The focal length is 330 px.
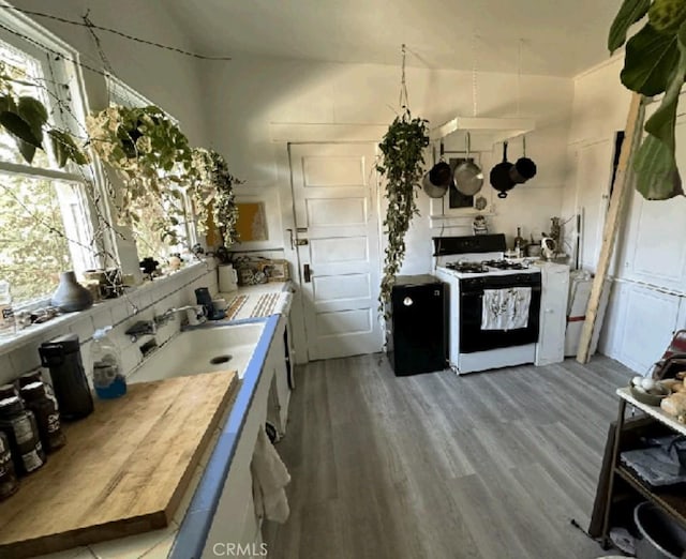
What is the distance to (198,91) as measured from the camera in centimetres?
269

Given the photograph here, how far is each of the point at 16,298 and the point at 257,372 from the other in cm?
80

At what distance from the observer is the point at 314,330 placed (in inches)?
130

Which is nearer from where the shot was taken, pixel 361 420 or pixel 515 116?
pixel 361 420

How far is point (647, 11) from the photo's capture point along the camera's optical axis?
0.44 metres

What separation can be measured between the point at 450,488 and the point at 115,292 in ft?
6.22

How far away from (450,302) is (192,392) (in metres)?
2.41

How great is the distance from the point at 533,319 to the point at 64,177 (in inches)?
131

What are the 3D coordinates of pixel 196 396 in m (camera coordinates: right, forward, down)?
(-0.44, 0.99, 0.36)

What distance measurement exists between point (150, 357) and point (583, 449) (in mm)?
2496

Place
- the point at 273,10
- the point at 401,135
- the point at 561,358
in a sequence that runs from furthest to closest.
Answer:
the point at 561,358, the point at 401,135, the point at 273,10

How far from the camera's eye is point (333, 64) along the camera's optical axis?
2863mm

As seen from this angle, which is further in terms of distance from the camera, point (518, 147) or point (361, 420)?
point (518, 147)

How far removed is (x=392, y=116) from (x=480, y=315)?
6.47ft

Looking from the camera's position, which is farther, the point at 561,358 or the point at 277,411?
the point at 561,358

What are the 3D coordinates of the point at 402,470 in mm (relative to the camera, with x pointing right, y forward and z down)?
(348, 1918, 1119)

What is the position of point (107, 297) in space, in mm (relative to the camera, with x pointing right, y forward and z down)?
(-905, 1261, 68)

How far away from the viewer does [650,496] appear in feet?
4.02

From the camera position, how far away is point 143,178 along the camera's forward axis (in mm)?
1229

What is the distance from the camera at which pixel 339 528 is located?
1594 mm

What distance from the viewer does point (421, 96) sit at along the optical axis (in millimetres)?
3023

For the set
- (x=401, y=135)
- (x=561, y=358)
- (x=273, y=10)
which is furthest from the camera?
(x=561, y=358)

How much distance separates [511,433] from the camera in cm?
218
